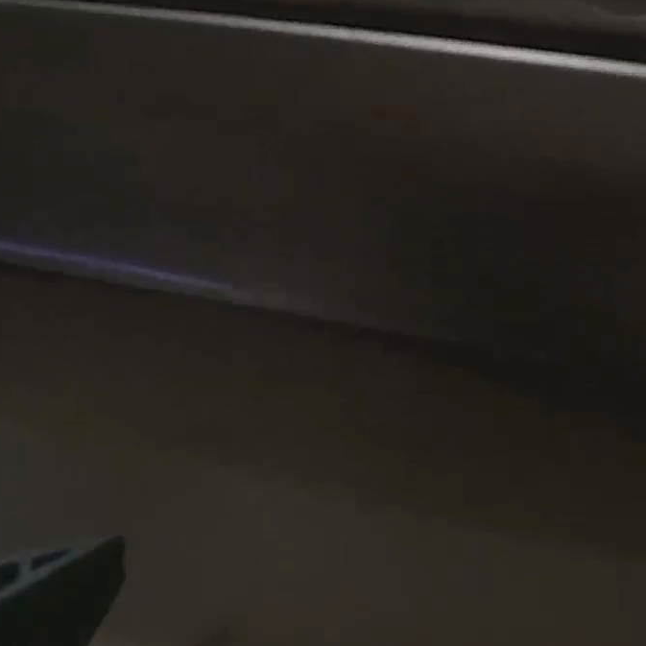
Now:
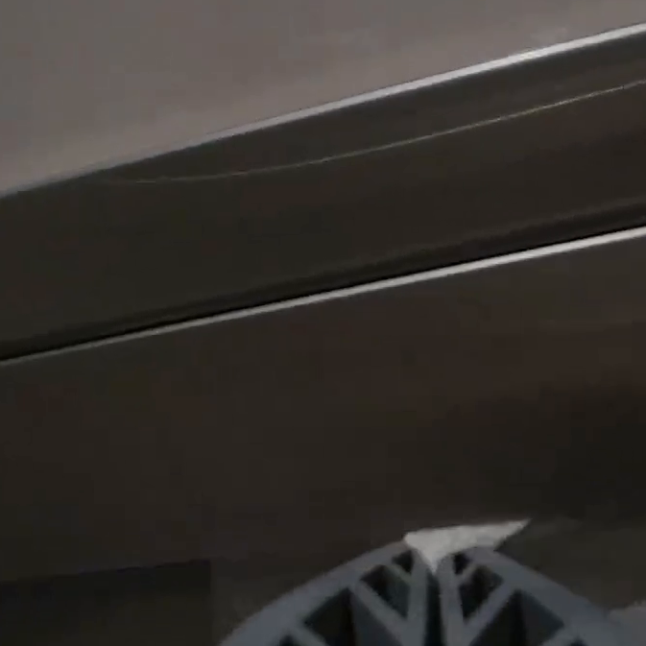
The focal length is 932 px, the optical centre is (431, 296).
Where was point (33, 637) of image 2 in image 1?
out of view
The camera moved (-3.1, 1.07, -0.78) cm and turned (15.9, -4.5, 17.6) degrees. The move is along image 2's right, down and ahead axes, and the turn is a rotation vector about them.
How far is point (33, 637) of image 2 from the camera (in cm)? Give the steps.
Match in image 1: out of view, so can't triangulate
Estimated depth ~ 18.0 cm
